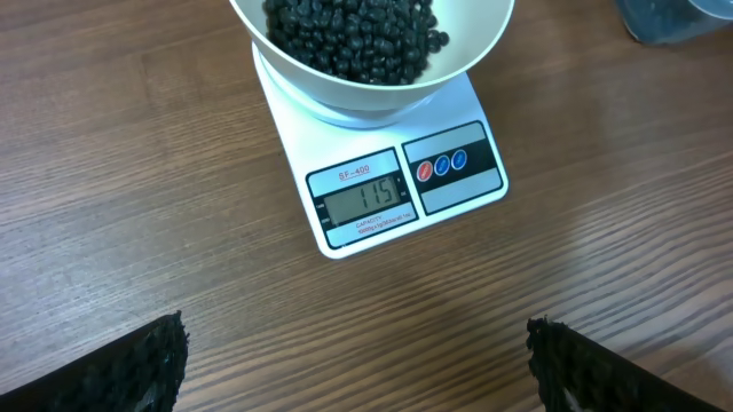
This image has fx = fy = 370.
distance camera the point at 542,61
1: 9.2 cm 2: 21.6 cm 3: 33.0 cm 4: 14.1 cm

3

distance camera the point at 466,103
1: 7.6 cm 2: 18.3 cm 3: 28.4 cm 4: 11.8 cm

3

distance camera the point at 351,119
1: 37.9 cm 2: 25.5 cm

2

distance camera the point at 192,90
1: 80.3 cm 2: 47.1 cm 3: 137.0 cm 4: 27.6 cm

4

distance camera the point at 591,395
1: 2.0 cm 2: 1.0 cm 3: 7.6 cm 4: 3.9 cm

3

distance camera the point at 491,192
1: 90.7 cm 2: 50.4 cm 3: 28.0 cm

3

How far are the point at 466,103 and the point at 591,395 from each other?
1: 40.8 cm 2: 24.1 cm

2

